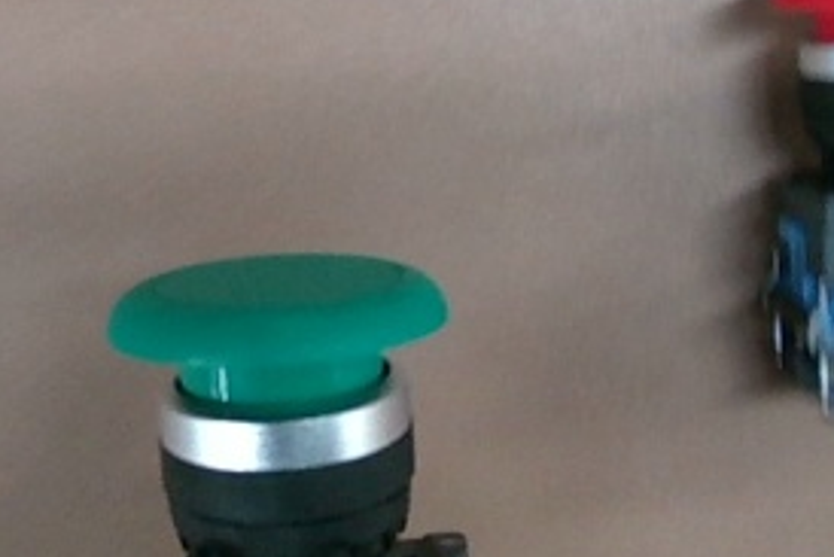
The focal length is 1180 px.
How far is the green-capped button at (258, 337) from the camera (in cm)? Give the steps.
Actual span ~ 3.6 cm
Edge pixels: (118, 347), (440, 326)
Apparent span = sqrt((440 - 118)**2 + (347 - 326)**2) = 323 px
Depth = focal length * actual span / apparent span = 1180 * 3.6 / 323 = 13.2 cm
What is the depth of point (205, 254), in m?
0.235
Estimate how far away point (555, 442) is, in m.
0.240
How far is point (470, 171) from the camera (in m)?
0.232
